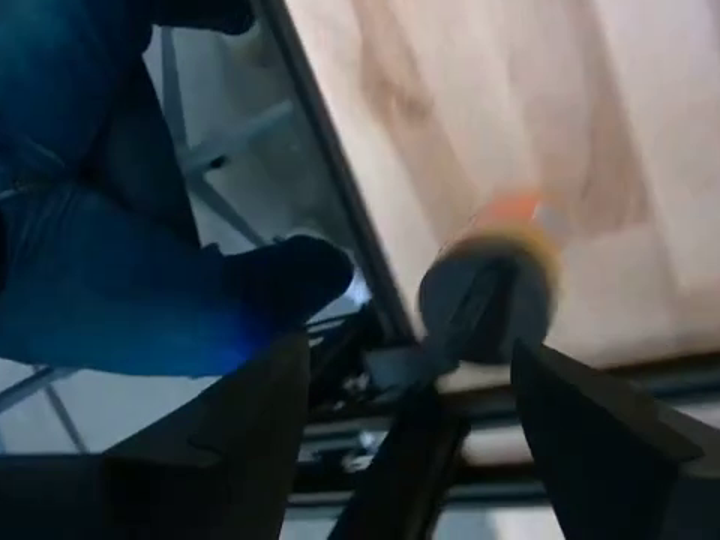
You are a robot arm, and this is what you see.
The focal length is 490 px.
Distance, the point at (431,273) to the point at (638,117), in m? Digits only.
0.128
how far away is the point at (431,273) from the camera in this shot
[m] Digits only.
0.177
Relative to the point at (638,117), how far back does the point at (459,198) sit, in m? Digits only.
0.046
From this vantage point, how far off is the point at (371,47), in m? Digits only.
0.255
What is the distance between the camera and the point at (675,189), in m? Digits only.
0.219
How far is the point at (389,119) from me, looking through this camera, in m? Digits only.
0.264
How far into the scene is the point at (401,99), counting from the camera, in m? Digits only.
0.257
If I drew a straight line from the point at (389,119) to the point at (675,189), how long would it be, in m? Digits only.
0.143
